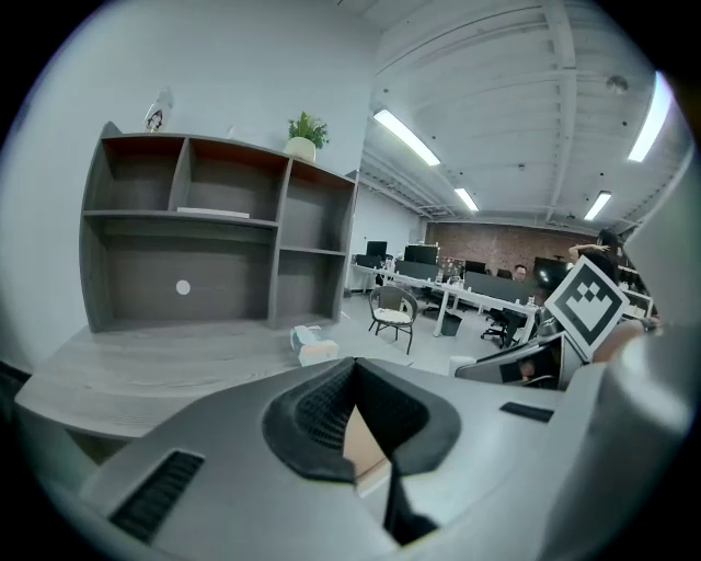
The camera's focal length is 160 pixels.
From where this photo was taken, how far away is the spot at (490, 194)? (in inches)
~111.5 in
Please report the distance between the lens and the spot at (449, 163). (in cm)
~231.0 cm
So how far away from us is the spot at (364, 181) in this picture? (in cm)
~333.5 cm
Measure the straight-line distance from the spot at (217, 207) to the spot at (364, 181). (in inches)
~141.5 in
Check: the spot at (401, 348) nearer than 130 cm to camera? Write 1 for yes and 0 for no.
0
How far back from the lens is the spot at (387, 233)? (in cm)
~439.3 cm
